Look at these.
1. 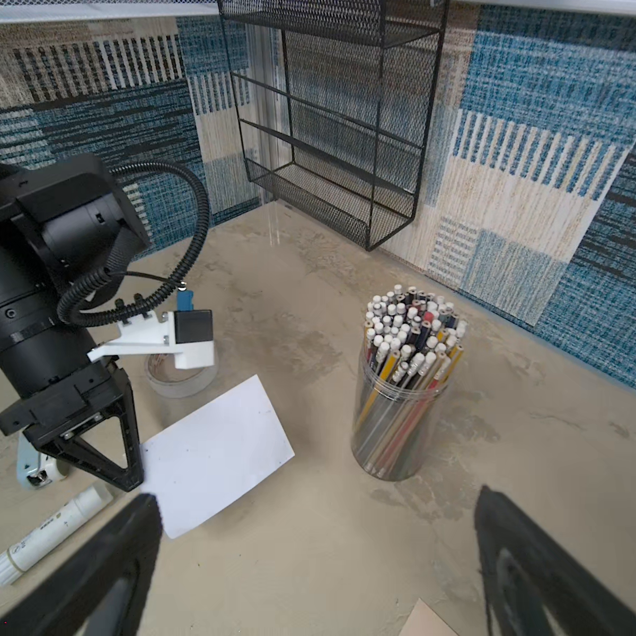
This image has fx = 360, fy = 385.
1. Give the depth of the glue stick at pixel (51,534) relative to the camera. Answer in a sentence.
It's roughly 33 cm from the lens.
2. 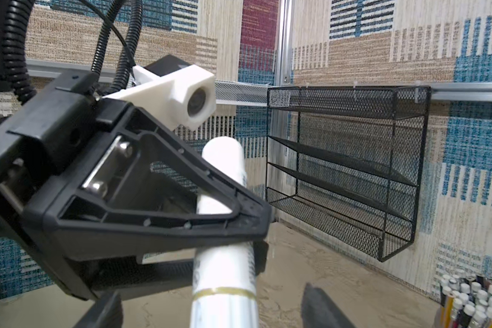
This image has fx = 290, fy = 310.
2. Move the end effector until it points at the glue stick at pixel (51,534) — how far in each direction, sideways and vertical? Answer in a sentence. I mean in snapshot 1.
Slide 24 cm left and 23 cm down.
